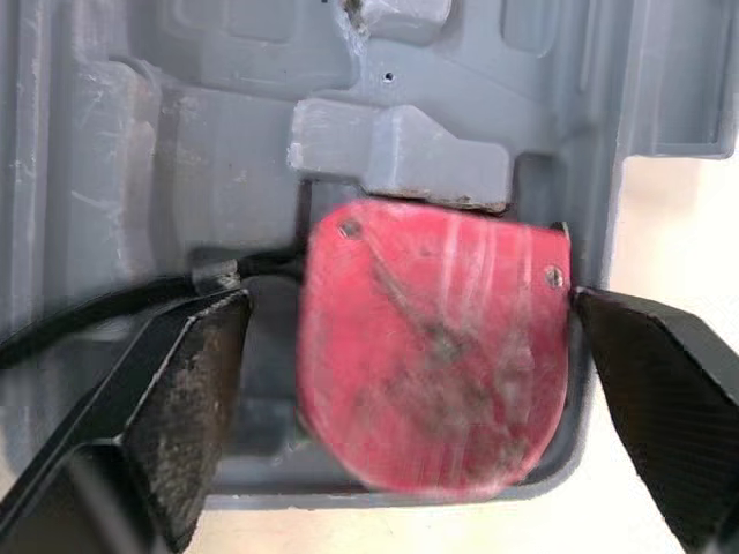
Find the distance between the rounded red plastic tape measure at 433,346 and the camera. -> I'd estimate 0.088 m.
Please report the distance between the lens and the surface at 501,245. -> That's 0.094 m.
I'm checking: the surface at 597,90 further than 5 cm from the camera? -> Yes.
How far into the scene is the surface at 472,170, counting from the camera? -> Roughly 0.097 m from the viewpoint.
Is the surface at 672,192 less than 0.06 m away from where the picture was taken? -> No.
